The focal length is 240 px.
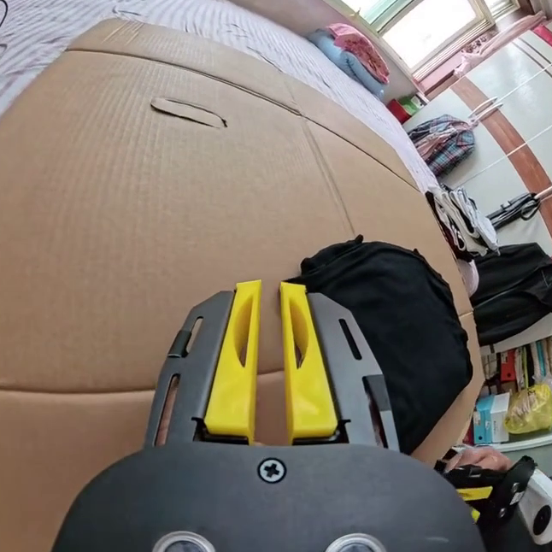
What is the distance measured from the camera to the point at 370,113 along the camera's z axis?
48.90 inches

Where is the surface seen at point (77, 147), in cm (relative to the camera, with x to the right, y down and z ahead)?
(-21.7, -14.5, 18.8)

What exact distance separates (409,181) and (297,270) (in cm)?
89.6

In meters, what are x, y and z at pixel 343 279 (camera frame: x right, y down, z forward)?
(0.091, 0.005, 0.321)

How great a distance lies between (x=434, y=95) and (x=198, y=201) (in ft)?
11.57

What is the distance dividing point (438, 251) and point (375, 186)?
0.35 meters

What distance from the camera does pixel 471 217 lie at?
2.742 ft

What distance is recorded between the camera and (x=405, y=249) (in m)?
0.51

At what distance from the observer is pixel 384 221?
52.0 cm

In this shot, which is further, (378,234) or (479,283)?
(479,283)

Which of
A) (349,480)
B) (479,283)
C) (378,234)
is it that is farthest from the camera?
(479,283)

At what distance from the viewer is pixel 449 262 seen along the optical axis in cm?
75.6

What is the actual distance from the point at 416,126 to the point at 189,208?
314.3 centimetres

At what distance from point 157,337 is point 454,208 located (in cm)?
124.2

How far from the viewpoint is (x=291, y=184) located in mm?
364

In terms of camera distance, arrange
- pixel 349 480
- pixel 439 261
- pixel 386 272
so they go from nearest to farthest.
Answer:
pixel 349 480 < pixel 386 272 < pixel 439 261

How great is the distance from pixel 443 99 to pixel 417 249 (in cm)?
297.2

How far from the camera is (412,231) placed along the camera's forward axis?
616 mm

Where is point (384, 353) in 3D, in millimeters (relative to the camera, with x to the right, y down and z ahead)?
(155, 109, 315)

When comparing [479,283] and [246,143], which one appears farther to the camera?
[479,283]

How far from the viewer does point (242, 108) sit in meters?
0.39

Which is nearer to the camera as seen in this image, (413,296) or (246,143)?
(246,143)

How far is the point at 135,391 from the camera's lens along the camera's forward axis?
150 millimetres
